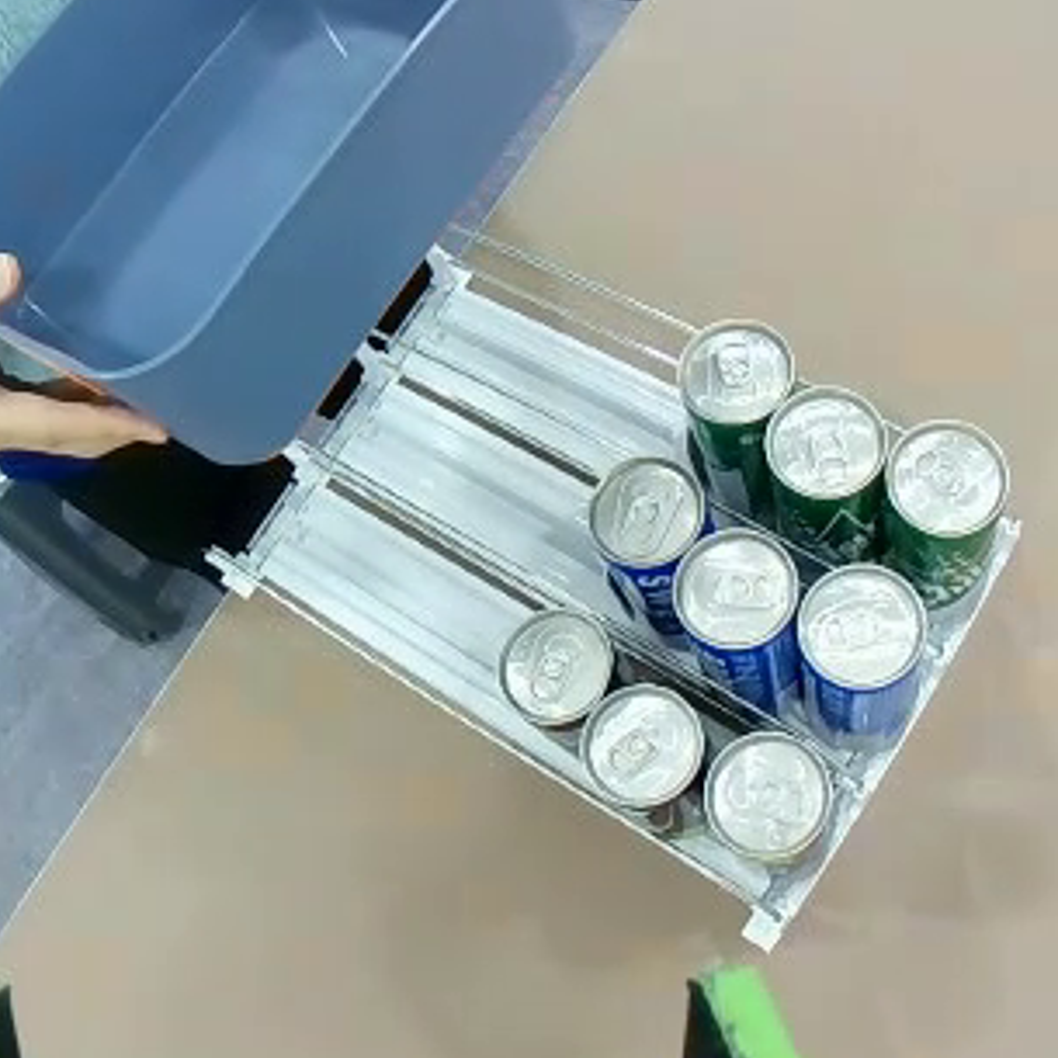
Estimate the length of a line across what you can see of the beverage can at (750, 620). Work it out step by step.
True size ≈ 4.6 cm
Opposite edges: (680, 617), (791, 622)
Size in pixels = sqrt((791 - 680)^2 + (622 - 617)^2) = 111 px
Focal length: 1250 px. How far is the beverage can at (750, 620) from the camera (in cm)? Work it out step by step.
Depth = focal length * true size / size in pixels = 1250 * 4.6 / 111 = 51.8 cm
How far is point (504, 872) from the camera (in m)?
0.638
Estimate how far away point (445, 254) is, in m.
0.740
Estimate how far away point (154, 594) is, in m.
1.785
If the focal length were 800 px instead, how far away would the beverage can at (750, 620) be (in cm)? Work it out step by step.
Depth = focal length * true size / size in pixels = 800 * 4.6 / 111 = 33.2 cm
